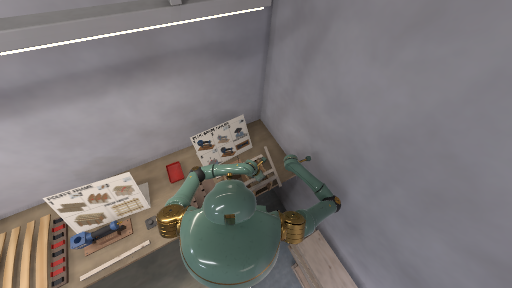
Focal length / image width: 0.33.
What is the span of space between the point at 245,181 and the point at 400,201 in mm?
869

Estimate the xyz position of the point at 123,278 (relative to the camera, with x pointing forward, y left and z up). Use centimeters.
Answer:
(165.9, 119.8, -121.6)

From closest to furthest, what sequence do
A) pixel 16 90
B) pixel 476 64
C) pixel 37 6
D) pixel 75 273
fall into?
pixel 476 64
pixel 37 6
pixel 16 90
pixel 75 273

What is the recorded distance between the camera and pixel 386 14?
548 mm

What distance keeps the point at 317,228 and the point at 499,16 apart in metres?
1.51

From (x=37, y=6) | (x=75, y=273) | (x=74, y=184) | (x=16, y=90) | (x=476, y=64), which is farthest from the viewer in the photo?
(x=74, y=184)

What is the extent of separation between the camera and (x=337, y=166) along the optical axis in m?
1.01

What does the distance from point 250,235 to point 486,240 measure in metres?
0.71

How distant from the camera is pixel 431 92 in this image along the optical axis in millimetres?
524

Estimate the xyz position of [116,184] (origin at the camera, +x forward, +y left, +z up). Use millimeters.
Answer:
(1088, 827, -240)

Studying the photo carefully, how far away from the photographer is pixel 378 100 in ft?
2.19

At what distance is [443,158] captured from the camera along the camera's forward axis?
0.56m

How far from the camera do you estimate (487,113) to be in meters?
0.45

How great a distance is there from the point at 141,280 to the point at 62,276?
835 millimetres

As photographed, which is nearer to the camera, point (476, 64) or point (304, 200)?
point (476, 64)

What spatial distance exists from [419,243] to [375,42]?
0.80 meters

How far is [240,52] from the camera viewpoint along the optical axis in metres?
1.09

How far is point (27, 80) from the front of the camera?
0.72 m

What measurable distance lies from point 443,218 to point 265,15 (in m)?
1.18

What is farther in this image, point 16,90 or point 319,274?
point 319,274

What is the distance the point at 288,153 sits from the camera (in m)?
1.48

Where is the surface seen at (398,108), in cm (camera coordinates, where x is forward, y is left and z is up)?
(61.8, -48.0, 12.0)
